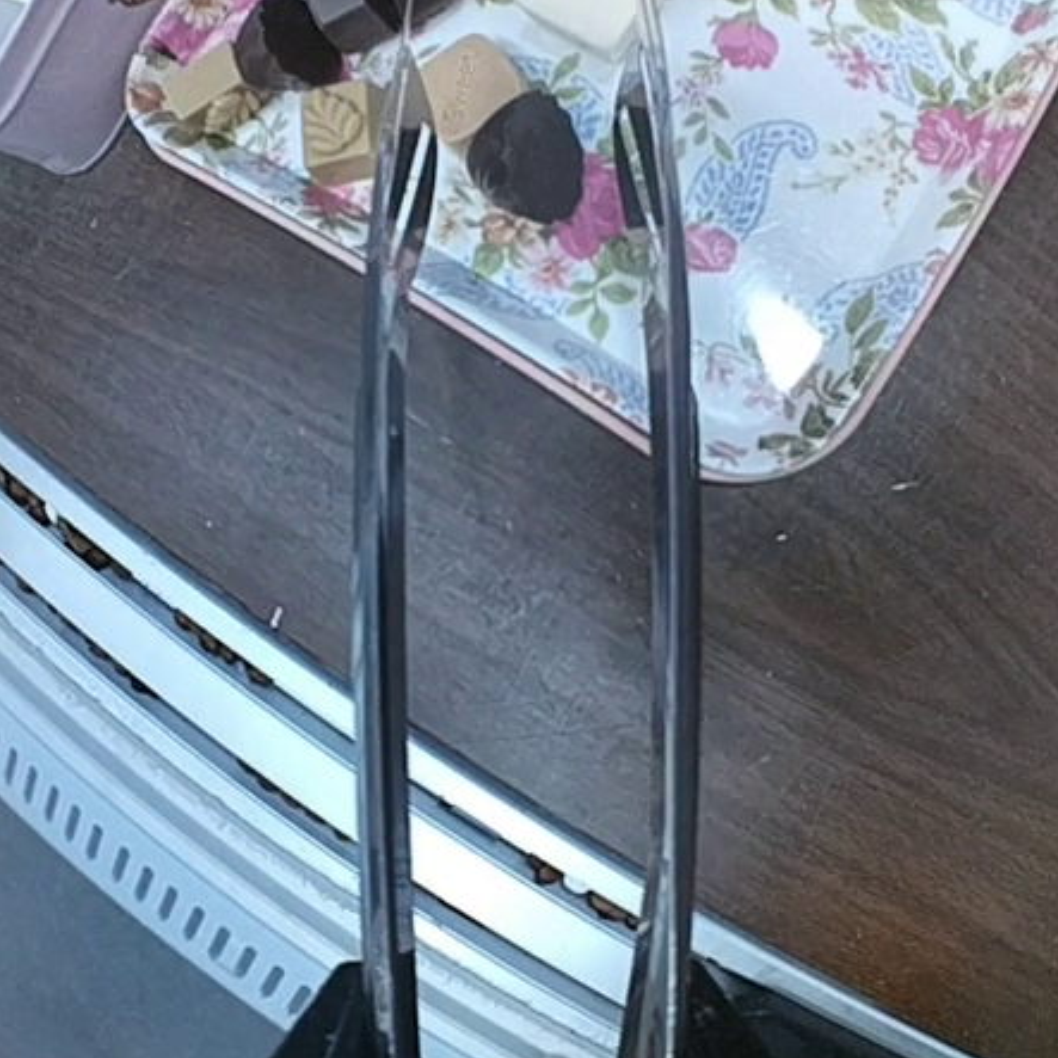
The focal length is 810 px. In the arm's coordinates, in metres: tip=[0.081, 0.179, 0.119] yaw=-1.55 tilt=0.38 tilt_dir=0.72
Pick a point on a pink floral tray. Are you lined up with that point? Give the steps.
Pink floral tray: at (853, 127)
Where the gripper would land: (628, 722)
Gap right in the picture: about 0.057 m
Gap up in the picture: about 0.145 m
Picture right, in the arm's axes = (cos(yaw), sin(yaw)) = (cos(-1.55), sin(-1.55)) = (0.021, -1.000)
Picture up, in the arm's axes = (-sin(yaw), cos(yaw)) = (1.000, 0.021)
Move = gap right * picture right + gap up * picture up = 0.057 * (0.021, -1.000) + 0.145 * (1.000, 0.021) = (0.146, -0.054) m
Goal = tip + move = (0.081, 0.179) + (0.146, -0.054) = (0.227, 0.125) m
Distance to move = sqrt(0.146^2 + (-0.054)^2) = 0.156 m
Lined up (within 0.02 m)? 0.156 >= 0.02, so no
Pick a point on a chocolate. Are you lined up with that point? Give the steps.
Chocolate: at (524, 156)
Where the gripper would land: (628, 722)
Gap right in the picture: about -0.017 m
Gap up in the picture: about 0.131 m
Picture right, in the arm's axes = (cos(yaw), sin(yaw)) = (cos(-1.55), sin(-1.55)) = (0.021, -1.000)
Picture up, in the arm's axes = (-sin(yaw), cos(yaw)) = (1.000, 0.021)
Move = gap right * picture right + gap up * picture up = -0.017 * (0.021, -1.000) + 0.131 * (1.000, 0.021) = (0.131, 0.020) m
Goal = tip + move = (0.081, 0.179) + (0.131, 0.020) = (0.212, 0.199) m
Distance to move = sqrt(0.131^2 + 0.020^2) = 0.133 m
Lined up (within 0.02 m)? 0.133 >= 0.02, so no
